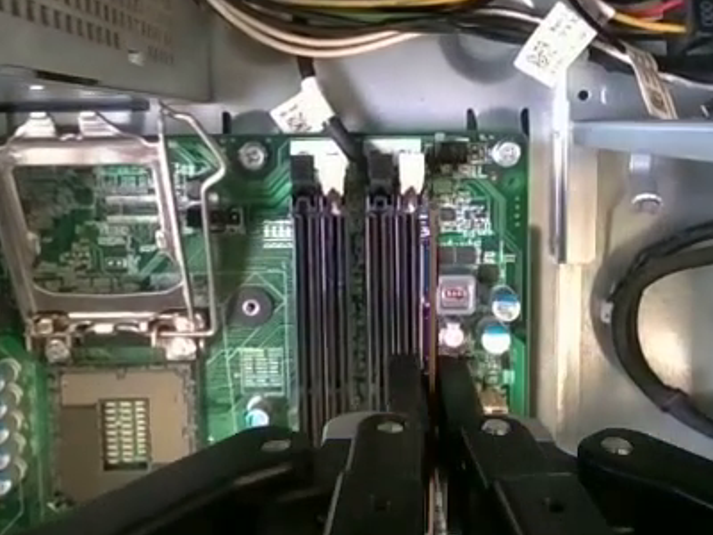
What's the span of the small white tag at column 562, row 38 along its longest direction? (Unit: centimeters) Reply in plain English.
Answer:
Looks like 1.8 centimeters.
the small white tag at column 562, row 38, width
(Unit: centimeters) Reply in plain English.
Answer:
About 1.2 centimeters, judging by the image.
